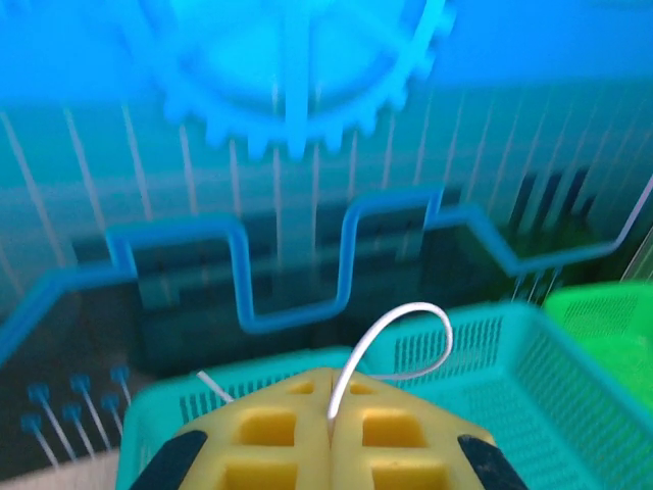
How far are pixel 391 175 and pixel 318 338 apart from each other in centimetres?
22.1

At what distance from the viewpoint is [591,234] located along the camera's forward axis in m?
0.584

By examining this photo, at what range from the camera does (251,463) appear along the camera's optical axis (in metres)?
0.059

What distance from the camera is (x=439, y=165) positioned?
0.417 meters

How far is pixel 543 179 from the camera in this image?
0.484m

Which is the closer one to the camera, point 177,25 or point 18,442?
point 177,25

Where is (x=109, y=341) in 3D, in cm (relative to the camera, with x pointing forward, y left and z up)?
(38.8, 21.3, -9.5)

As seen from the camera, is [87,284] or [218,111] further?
[87,284]

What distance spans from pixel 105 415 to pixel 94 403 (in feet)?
0.084

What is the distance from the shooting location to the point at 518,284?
1.924 ft

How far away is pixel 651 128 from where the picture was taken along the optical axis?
19.73 inches

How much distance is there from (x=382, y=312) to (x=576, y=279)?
35.9cm

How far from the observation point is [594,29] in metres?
0.393

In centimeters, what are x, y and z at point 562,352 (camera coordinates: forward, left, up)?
(50.1, -30.1, -13.8)

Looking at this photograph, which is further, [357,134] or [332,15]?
[357,134]

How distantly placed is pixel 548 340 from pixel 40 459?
0.627 m

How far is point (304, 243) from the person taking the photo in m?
0.409
